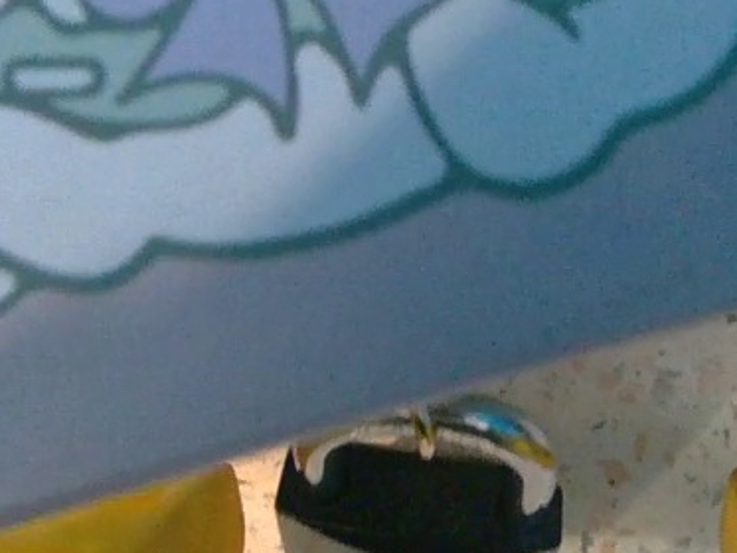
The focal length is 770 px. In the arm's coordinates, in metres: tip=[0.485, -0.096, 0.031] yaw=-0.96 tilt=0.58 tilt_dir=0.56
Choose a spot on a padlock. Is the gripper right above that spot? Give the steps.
Padlock: at (417, 518)
Spot straight below the gripper: (478, 508)
Error right in the picture ≈ -0.007 m
Error up in the picture ≈ 0.002 m
Picture right, in the arm's axes = (cos(yaw), sin(yaw)) = (cos(-0.96), sin(-0.96)) = (0.574, -0.819)
Picture up, in the arm's axes = (-sin(yaw), cos(yaw)) = (0.819, 0.574)
Move = error right * picture right + error up * picture up = -0.007 * (0.574, -0.819) + 0.002 * (0.819, 0.574) = (-0.002, 0.007) m
Goal = tip + move = (0.485, -0.096) + (-0.002, 0.007) = (0.483, -0.089) m
Length of the move = sqrt((-0.002)^2 + 0.007^2) = 0.007 m
Lined up (within 0.02 m)? 0.007 < 0.02, so yes
